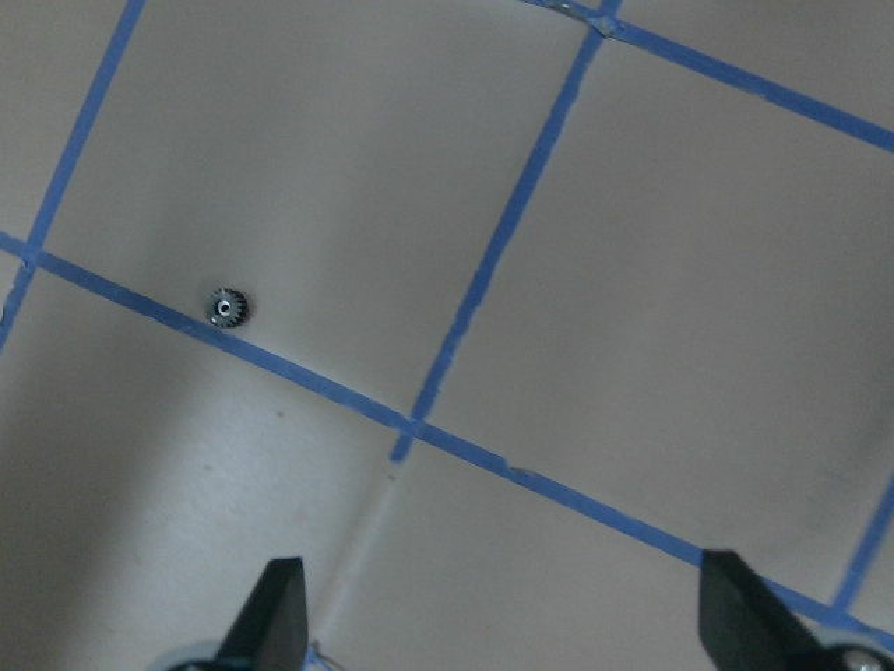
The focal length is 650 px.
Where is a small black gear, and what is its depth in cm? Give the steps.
Location: (228, 304)
Edge pixels: (206, 308), (247, 308)
Span in pixels = 247 - 206 = 41 px
Actual span: about 2.4 cm
Distance from the camera = focal length * actual span / span in pixels = 650 * 2.4 / 41 = 38.0 cm
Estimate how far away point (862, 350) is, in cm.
33.9
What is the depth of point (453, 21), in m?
0.352
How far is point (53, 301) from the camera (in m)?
0.372
